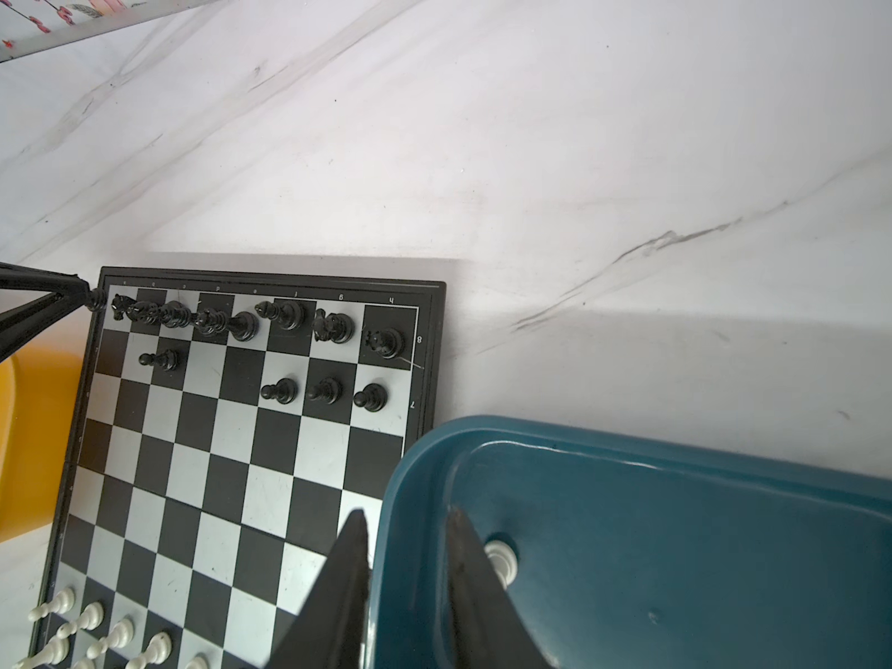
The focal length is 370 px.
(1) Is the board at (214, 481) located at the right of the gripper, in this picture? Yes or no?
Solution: No
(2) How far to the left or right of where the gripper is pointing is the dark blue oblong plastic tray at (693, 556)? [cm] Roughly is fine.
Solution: 14 cm to the right to line up with the dark blue oblong plastic tray at (693, 556).
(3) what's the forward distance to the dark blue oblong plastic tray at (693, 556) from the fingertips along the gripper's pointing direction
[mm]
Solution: The dark blue oblong plastic tray at (693, 556): 47 mm.
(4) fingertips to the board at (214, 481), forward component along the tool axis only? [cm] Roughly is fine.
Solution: Around 12 cm to go.
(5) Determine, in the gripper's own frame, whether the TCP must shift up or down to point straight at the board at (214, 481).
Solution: For pointing at the board at (214, 481), the required vertical shift in the gripper's frame is down.
